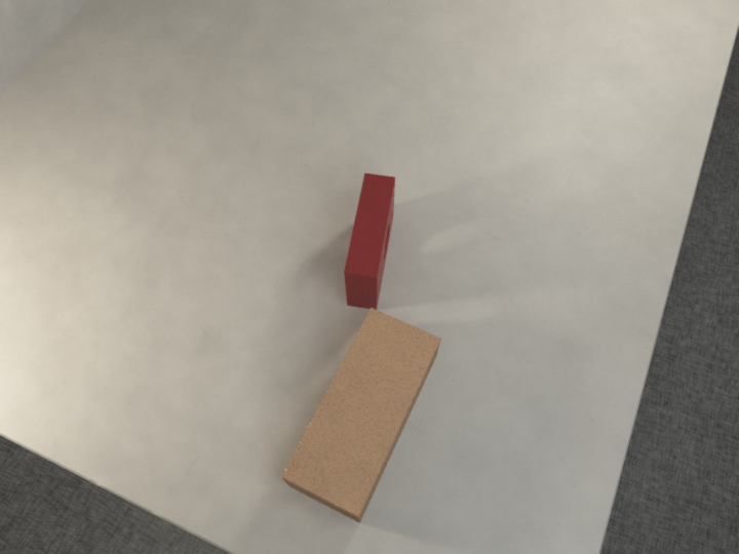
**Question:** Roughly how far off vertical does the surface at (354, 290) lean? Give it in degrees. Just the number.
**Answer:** 0

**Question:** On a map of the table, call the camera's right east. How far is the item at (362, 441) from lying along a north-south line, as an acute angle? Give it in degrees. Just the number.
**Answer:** 27

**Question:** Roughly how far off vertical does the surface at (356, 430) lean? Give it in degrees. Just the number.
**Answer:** 90

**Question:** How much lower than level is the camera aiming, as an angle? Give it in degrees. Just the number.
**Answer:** 64

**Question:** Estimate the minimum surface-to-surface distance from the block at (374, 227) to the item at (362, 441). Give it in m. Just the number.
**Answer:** 0.02

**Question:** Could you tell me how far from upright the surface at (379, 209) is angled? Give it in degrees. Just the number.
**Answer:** 90

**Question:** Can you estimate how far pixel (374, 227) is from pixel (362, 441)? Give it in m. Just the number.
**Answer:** 0.21

